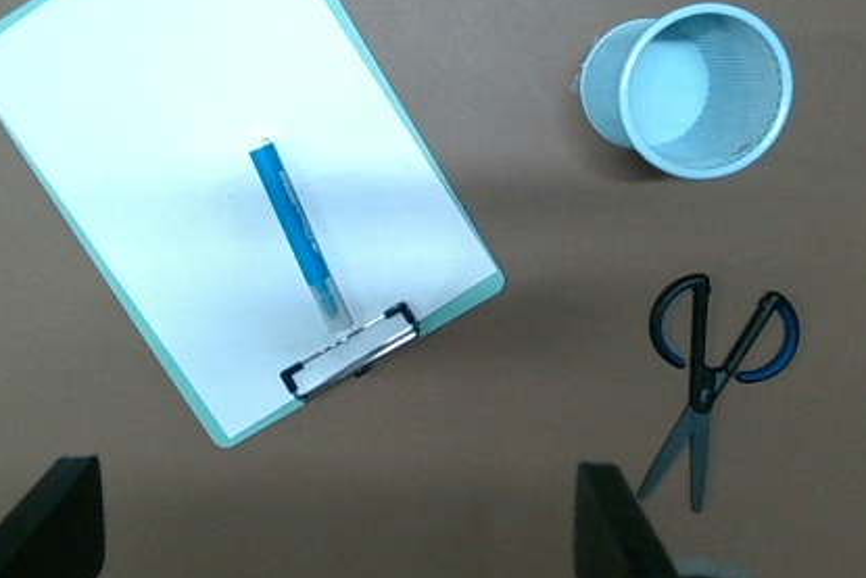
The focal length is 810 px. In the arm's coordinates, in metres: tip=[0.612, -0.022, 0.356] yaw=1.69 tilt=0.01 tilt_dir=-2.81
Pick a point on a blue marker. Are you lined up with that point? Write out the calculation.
Blue marker: at (266, 163)
Where the gripper would land: (379, 225)
Error right in the image: about -0.069 m
Error up in the image: about 0.041 m
Image right, in the arm's axes = (cos(yaw), sin(yaw)) = (cos(1.69), sin(1.69)) = (-0.119, 0.993)
Image up, in the arm's axes = (-sin(yaw), cos(yaw)) = (-0.993, -0.119)
Move = error right * image right + error up * image up = -0.069 * (-0.119, 0.993) + 0.041 * (-0.993, -0.119) = (-0.033, -0.073) m
Target = tip + move = (0.612, -0.022) + (-0.033, -0.073) = (0.579, -0.095) m
Length of the move = sqrt((-0.033)^2 + (-0.073)^2) = 0.080 m
Lined up (within 0.02 m)? 0.080 >= 0.02, so no
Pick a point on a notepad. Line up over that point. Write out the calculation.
Notepad: at (201, 40)
Where the gripper would land: (379, 225)
Error right in the image: about -0.109 m
Error up in the image: about 0.118 m
Image right, in the arm's axes = (cos(yaw), sin(yaw)) = (cos(1.69), sin(1.69)) = (-0.119, 0.993)
Image up, in the arm's axes = (-sin(yaw), cos(yaw)) = (-0.993, -0.119)
Move = error right * image right + error up * image up = -0.109 * (-0.119, 0.993) + 0.118 * (-0.993, -0.119) = (-0.104, -0.122) m
Target = tip + move = (0.612, -0.022) + (-0.104, -0.122) = (0.508, -0.144) m
Length of the move = sqrt((-0.104)^2 + (-0.122)^2) = 0.160 m
Already lined up (within 0.02 m)? 0.160 >= 0.02, so no
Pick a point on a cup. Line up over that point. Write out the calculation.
Cup: at (689, 90)
Where the gripper would land: (379, 225)
Error right in the image: about 0.195 m
Error up in the image: about 0.082 m
Image right, in the arm's axes = (cos(yaw), sin(yaw)) = (cos(1.69), sin(1.69)) = (-0.119, 0.993)
Image up, in the arm's axes = (-sin(yaw), cos(yaw)) = (-0.993, -0.119)
Move = error right * image right + error up * image up = 0.195 * (-0.119, 0.993) + 0.082 * (-0.993, -0.119) = (-0.105, 0.184) m
Target = tip + move = (0.612, -0.022) + (-0.105, 0.184) = (0.507, 0.162) m
Length of the move = sqrt((-0.105)^2 + 0.184^2) = 0.212 m
Already lined up (within 0.02 m)? 0.212 >= 0.02, so no
